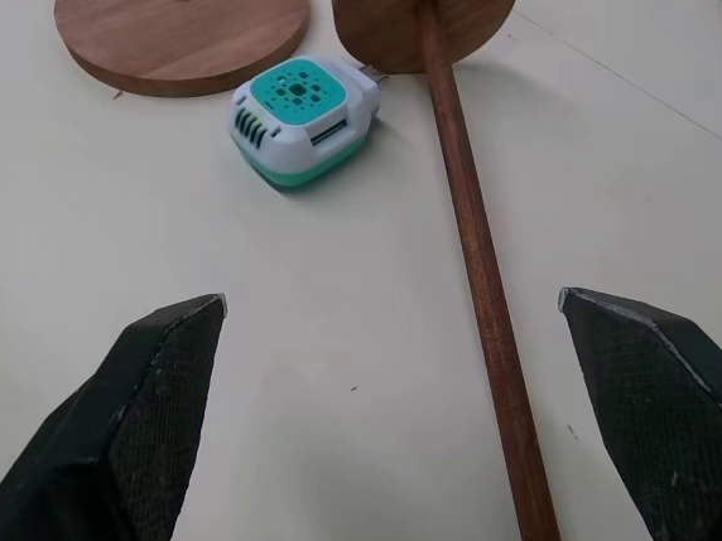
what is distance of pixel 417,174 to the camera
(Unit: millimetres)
Approximately 240 millimetres.
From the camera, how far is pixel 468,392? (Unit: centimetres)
Approximately 17.7 centimetres.
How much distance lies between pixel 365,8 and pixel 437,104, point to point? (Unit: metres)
Approximately 0.062 metres.
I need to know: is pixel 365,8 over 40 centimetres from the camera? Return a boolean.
False
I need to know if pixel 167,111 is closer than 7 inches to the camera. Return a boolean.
False
